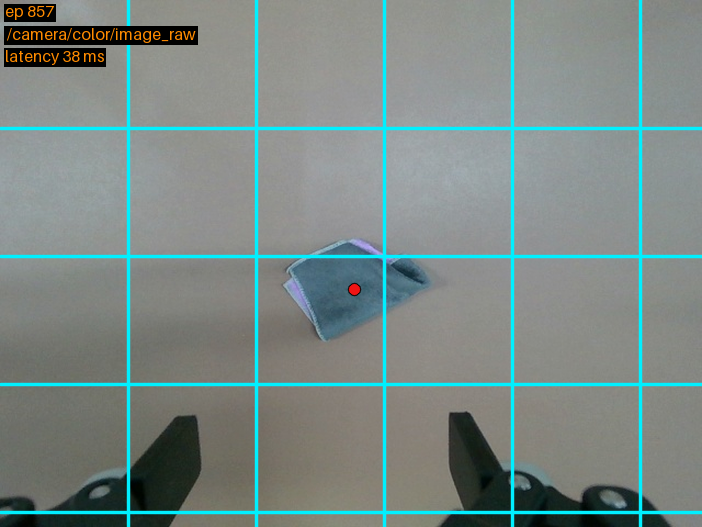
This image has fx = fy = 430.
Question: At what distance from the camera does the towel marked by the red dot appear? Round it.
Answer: 0.60m

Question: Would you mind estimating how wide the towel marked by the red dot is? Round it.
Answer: 0.16m

